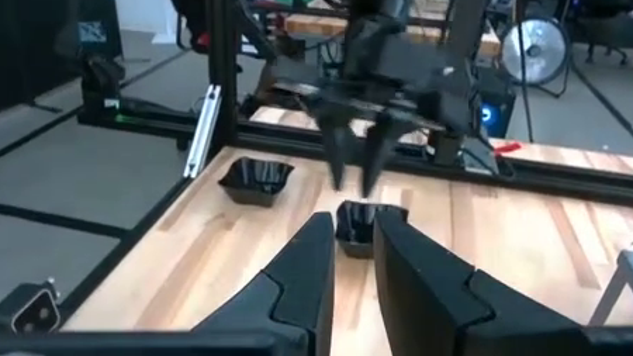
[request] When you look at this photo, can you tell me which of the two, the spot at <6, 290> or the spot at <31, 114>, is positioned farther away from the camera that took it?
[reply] the spot at <31, 114>
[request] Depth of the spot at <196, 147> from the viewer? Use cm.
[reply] ~69.7cm
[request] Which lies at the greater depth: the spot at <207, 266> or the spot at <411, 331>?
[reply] the spot at <207, 266>
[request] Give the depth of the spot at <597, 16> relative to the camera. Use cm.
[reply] ~398.1cm
